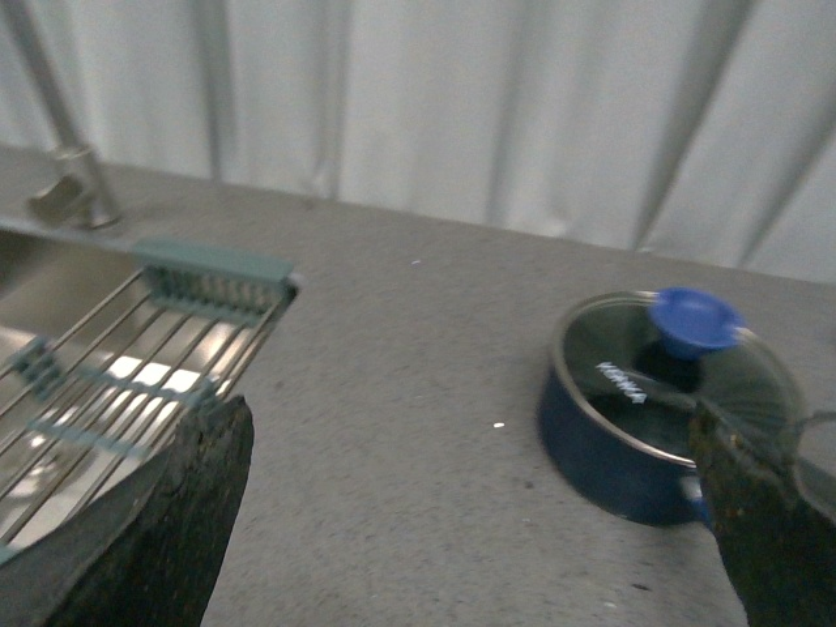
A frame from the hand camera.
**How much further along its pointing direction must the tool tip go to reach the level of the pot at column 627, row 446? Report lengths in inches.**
6.4

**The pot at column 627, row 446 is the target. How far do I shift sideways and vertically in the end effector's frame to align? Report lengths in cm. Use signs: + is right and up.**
12.1, -16.1

